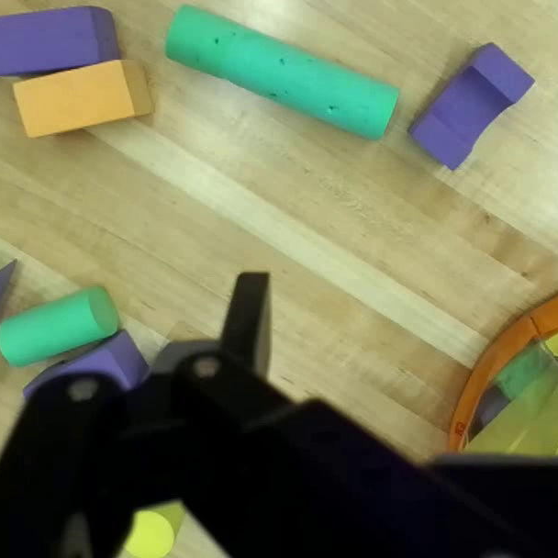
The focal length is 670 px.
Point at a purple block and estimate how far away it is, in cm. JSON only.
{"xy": [52, 40], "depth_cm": 44.2}
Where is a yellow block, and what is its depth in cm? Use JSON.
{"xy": [81, 97], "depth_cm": 44.8}
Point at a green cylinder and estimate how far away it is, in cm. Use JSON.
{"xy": [211, 45], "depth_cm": 44.2}
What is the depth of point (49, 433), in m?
0.096
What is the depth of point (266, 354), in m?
0.144
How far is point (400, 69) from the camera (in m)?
0.467
